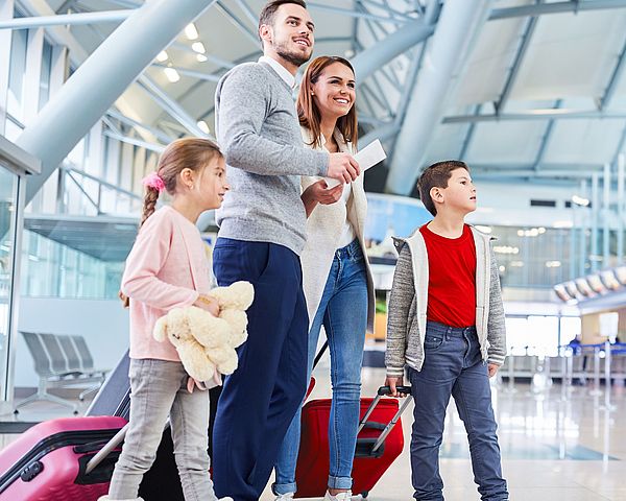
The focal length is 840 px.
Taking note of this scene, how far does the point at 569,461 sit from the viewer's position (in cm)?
539

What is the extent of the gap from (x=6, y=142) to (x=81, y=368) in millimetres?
4023

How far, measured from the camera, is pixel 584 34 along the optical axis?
25.7 m

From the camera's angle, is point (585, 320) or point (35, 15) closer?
point (35, 15)

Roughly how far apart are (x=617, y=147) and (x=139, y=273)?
33.7m

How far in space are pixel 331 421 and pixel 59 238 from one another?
10.6m

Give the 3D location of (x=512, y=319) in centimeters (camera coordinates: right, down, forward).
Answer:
(808, 280, 3397)

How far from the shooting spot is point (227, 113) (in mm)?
2674

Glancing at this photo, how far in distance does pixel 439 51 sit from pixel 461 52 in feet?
1.41

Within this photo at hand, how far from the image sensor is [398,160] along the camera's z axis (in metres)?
26.9

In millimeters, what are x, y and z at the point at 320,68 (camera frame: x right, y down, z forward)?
(31, -713, 3293)

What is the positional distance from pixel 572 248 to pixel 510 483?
28800 mm

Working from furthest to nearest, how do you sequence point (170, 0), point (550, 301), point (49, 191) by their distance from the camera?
point (550, 301) → point (49, 191) → point (170, 0)

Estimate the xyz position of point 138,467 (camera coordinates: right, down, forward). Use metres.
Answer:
(-0.50, 0.62, 2.42)

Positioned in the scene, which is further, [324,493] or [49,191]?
[49,191]

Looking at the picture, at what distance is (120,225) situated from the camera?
1422 cm

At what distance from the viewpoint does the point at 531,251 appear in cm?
3497

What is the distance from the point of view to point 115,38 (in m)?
8.60

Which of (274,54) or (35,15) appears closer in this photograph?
(274,54)

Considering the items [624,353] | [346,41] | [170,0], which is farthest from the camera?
[346,41]

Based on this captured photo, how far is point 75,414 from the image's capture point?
829 cm

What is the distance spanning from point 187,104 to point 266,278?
27.7m

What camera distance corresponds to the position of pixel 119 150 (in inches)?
1003
